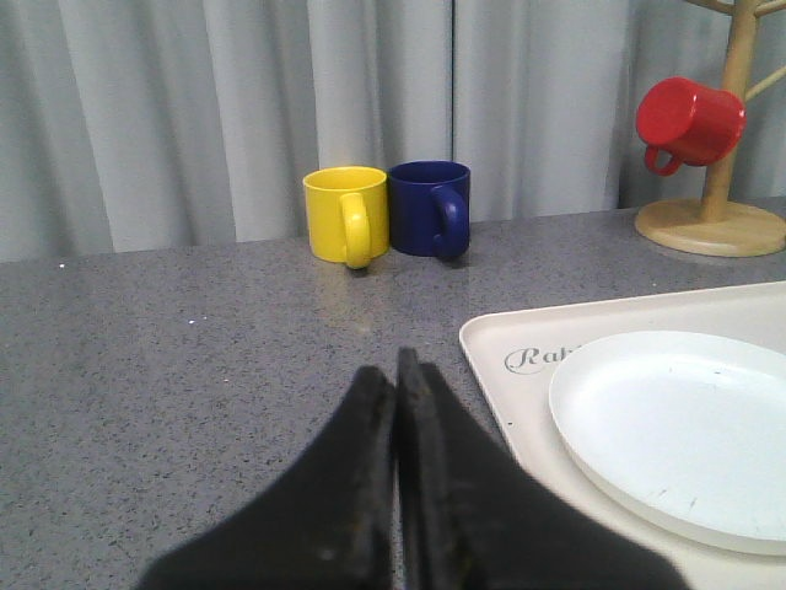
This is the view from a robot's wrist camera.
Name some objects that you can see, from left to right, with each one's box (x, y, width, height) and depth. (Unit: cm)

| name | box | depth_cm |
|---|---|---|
| yellow mug | [303, 166, 86, 102] | 58.3 |
| dark blue mug | [388, 161, 82, 98] | 60.4 |
| white tray | [459, 281, 327, 309] | 45.4 |
| white plate | [549, 331, 237, 225] | 37.0 |
| wooden mug tree | [635, 0, 151, 257] | 64.4 |
| red mug | [636, 77, 109, 99] | 54.7 |

